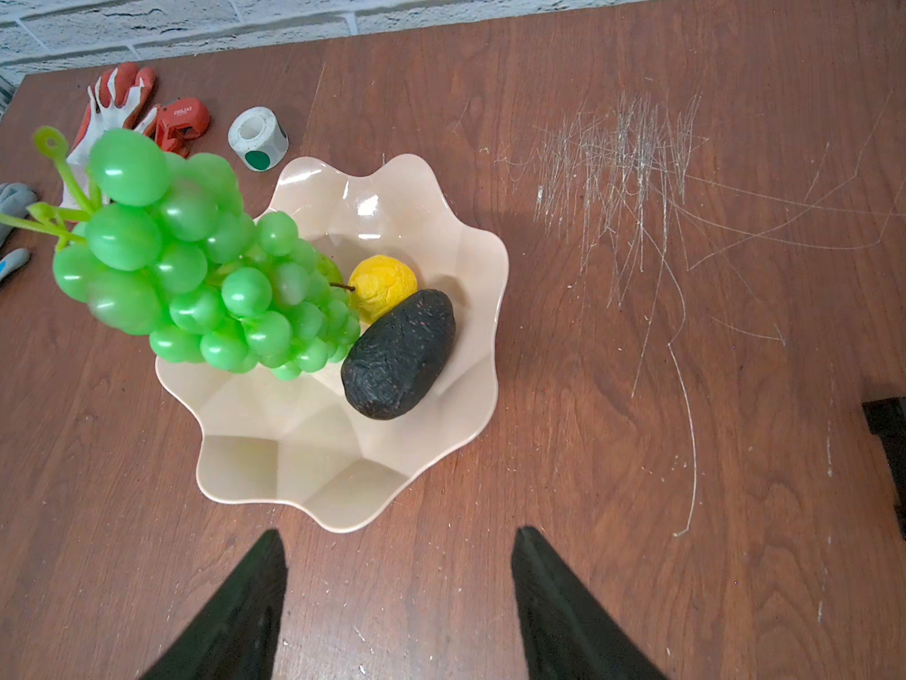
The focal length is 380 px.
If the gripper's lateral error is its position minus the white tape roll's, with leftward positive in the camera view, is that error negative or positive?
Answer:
negative
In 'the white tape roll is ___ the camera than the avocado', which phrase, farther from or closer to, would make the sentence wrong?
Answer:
closer to
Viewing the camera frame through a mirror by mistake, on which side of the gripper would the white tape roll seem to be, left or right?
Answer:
right
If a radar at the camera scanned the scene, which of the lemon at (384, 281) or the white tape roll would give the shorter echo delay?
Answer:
the lemon
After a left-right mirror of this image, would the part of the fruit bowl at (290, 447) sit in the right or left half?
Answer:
right
